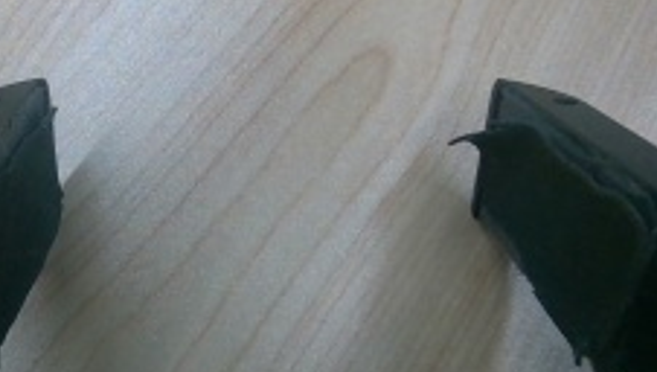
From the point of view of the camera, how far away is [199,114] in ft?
0.356

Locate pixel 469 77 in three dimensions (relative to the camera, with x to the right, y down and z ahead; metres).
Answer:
(0.025, -0.020, 0.119)

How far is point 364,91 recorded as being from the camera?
0.115 metres

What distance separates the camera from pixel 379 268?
0.105 metres

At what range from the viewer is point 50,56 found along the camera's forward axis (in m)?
0.108

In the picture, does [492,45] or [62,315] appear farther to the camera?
[492,45]

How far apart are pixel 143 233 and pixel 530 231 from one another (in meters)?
0.057

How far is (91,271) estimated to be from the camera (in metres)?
0.097

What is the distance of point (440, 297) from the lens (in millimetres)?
105

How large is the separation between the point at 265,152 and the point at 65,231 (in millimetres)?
36

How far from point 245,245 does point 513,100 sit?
45mm

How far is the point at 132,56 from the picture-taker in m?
0.110

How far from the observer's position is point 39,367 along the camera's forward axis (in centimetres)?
9.1

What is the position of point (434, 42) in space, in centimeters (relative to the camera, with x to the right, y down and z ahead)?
(1.9, -2.7, 12.1)

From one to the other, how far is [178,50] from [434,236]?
55mm

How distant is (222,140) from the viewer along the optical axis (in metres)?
0.108

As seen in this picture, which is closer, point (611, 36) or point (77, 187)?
point (77, 187)

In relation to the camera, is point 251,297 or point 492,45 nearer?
point 251,297

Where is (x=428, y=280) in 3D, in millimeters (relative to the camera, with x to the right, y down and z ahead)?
(15, 15, 106)

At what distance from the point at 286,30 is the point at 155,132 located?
3.1 cm

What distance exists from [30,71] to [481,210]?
0.268 feet
